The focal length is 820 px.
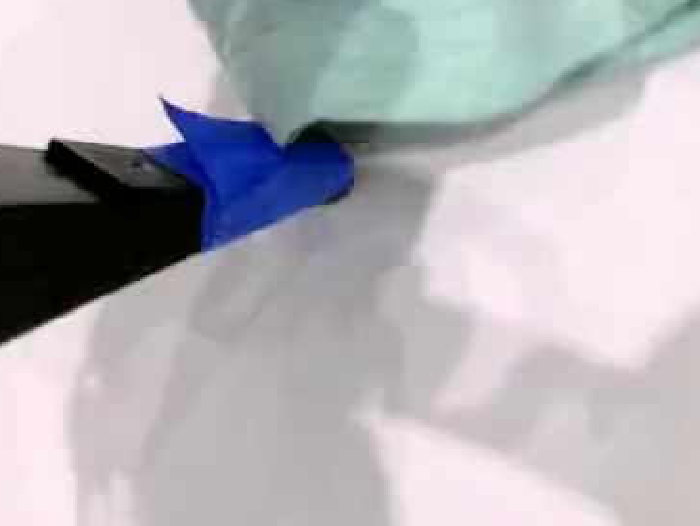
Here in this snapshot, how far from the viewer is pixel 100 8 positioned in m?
0.147

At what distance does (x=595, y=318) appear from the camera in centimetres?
10.1

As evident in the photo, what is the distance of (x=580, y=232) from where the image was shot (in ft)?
0.331

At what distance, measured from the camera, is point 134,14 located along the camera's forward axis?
0.142 metres

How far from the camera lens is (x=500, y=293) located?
0.109 m

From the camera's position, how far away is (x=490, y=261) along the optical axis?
10.9cm

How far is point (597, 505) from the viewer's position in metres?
0.106

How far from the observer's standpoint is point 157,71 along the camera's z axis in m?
0.141

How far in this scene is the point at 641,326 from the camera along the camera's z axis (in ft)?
0.321
